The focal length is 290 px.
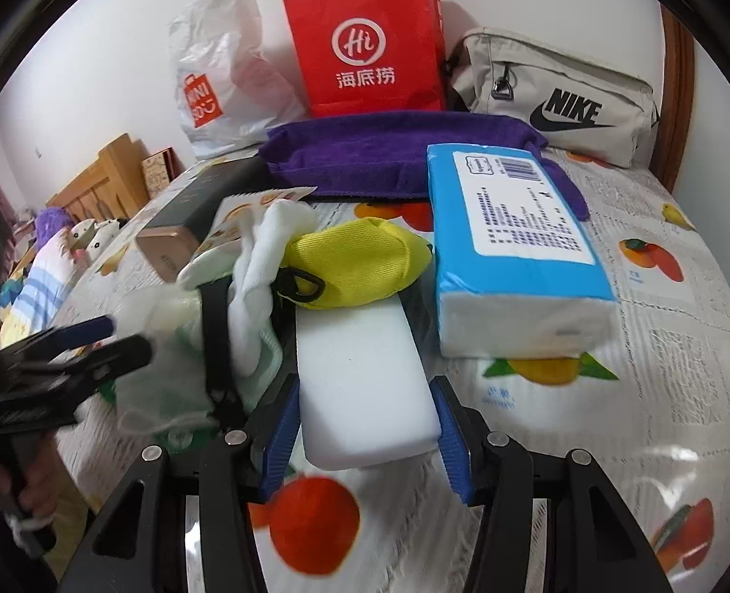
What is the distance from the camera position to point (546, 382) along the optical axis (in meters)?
0.131

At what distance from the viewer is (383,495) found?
11.0 centimetres

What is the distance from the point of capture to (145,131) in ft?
2.087

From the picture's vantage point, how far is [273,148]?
1.155ft

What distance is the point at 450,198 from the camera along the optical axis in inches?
5.96

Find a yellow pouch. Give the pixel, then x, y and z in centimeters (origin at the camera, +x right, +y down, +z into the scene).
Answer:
[356, 264], at (-0.3, -1.3, 12.2)

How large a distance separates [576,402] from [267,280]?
16.2cm

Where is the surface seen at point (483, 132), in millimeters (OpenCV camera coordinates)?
(165, -230, 340)

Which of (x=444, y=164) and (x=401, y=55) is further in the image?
(x=401, y=55)

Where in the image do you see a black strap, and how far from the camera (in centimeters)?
(218,335), 13.4 centimeters

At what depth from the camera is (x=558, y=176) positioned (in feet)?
0.681

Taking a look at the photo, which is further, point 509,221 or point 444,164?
point 444,164

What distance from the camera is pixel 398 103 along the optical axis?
0.387m

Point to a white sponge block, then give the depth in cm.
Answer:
(361, 388), 10.7 cm

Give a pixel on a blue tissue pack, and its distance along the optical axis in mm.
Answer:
(514,249), 118 mm

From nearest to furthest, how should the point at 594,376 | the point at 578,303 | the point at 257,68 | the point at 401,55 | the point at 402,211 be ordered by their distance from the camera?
the point at 578,303 < the point at 594,376 < the point at 402,211 < the point at 401,55 < the point at 257,68

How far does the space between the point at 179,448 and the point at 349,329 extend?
0.419 ft

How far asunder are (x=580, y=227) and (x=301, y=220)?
14.5 centimetres

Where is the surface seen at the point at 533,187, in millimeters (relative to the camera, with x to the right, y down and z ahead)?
(103, -68, 151)

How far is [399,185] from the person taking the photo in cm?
24.1

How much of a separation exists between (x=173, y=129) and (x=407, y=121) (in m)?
0.721
